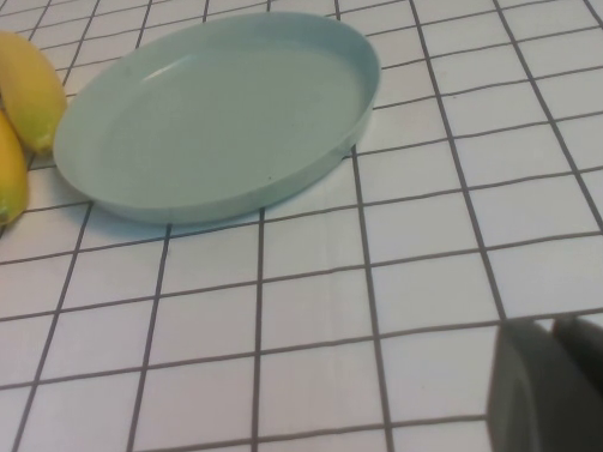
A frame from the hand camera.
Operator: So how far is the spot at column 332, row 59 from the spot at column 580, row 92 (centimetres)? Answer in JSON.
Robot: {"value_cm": 14.7}
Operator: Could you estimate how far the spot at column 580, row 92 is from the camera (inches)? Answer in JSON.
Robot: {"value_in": 15.7}
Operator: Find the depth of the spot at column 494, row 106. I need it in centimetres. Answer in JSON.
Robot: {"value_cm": 40.7}
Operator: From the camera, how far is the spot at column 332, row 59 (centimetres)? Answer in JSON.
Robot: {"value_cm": 46.1}
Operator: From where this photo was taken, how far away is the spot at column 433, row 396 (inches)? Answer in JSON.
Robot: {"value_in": 10.6}
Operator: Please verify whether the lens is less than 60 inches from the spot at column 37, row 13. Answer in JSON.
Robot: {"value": true}
